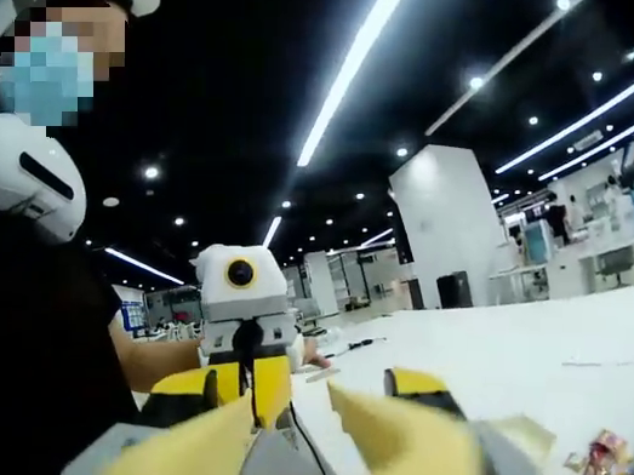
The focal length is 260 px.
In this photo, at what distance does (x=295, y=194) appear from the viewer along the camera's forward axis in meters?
3.93

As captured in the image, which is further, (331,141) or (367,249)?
(367,249)

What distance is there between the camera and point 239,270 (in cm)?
21.0

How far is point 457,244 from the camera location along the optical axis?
2.81 m

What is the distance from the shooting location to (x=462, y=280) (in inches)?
103.35

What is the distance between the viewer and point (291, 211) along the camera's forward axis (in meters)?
4.44

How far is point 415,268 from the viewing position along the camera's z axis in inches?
140.22

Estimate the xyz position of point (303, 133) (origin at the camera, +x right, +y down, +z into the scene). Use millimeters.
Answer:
(-133, -1165, 2694)

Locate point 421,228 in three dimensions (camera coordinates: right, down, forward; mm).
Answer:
(1462, -147, 3372)

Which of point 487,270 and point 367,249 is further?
point 367,249

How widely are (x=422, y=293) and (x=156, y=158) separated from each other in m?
3.89

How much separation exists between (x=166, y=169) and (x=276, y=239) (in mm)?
2827

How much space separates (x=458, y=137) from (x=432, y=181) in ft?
3.13

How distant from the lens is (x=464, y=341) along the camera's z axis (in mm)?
831

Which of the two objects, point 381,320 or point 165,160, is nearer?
point 381,320

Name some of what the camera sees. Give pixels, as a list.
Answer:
- cream container (529, 436)
- wrapped packets (597, 461)
- white table (571, 336)

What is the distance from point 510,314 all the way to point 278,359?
4.021 ft

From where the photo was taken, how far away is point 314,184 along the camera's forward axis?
3.79m
